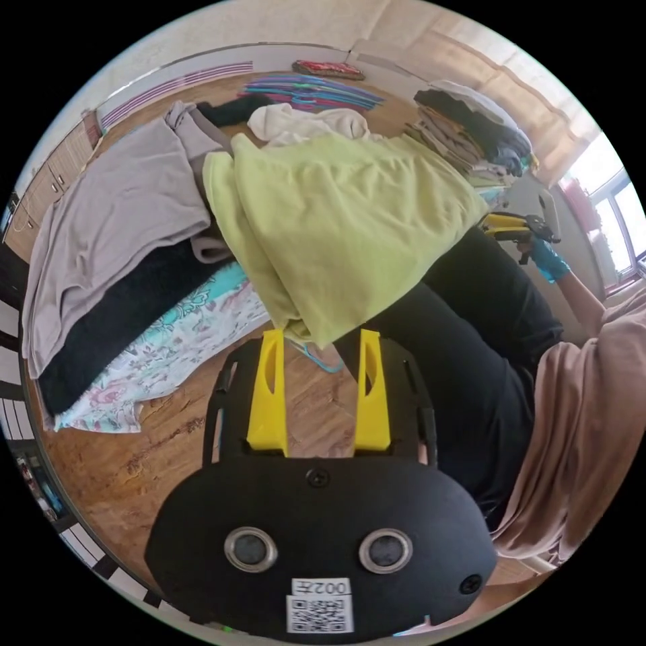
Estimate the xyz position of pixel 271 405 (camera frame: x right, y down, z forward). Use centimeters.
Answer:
(-2.3, 3.2, 7.3)

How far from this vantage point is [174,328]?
228 millimetres

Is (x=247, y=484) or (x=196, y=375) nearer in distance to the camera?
(x=247, y=484)

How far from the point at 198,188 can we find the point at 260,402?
280mm

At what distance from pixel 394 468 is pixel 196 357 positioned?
0.490 m

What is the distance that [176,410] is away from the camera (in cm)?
63.2

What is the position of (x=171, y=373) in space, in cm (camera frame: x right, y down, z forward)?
(-37.0, 10.7, 35.5)

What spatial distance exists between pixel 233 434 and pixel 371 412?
0.055m

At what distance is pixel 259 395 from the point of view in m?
0.076

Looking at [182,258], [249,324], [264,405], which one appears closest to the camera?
[264,405]

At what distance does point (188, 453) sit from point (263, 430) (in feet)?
3.120

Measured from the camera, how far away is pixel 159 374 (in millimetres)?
316

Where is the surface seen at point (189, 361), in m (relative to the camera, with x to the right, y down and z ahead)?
(-0.334, 0.080, 0.388)

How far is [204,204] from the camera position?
0.174 meters

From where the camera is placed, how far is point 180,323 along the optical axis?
23.0cm

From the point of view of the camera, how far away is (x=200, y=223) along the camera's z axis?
174mm

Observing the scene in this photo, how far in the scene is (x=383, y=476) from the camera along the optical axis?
0.045 m

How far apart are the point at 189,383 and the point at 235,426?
2.762 feet

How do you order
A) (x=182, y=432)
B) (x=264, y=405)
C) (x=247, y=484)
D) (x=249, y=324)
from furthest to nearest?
(x=182, y=432)
(x=249, y=324)
(x=264, y=405)
(x=247, y=484)

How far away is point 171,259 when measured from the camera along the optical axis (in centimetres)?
17.3

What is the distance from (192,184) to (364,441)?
318mm

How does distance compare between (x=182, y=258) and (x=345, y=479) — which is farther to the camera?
(x=182, y=258)

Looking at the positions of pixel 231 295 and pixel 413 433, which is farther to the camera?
pixel 231 295
